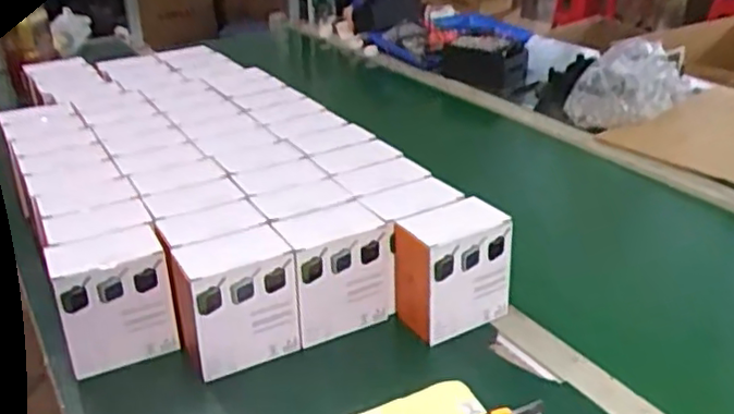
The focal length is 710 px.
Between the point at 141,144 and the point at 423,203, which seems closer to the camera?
the point at 423,203

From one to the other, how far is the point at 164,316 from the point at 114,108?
46.0 centimetres

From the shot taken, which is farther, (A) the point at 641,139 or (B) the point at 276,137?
(A) the point at 641,139

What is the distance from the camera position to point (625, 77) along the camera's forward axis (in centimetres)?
126.0

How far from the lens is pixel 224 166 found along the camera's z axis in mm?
831

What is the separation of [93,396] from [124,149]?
0.328 metres

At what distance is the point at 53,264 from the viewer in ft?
2.052

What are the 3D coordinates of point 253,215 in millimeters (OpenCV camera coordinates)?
(-115, 8, 716)

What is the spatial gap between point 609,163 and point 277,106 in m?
0.562

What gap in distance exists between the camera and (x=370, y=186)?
2.534ft

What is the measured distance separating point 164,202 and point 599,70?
88.9 cm

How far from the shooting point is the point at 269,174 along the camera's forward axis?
31.43 inches

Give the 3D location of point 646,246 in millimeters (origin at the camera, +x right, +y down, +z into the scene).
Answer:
(448, 64, 1140)

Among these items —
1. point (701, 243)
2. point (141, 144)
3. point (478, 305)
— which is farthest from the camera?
point (701, 243)

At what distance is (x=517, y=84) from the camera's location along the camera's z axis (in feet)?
4.923

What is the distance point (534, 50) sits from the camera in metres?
1.640

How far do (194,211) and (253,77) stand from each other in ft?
1.543

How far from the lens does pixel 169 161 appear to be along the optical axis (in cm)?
83.8

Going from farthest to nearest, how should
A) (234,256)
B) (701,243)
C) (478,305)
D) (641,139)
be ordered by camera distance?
1. (641,139)
2. (701,243)
3. (478,305)
4. (234,256)

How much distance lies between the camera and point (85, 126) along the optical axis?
957 mm

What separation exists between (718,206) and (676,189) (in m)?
0.074

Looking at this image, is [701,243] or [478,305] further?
[701,243]

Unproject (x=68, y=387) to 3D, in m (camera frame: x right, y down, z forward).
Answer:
(-0.274, 0.165, 0.652)
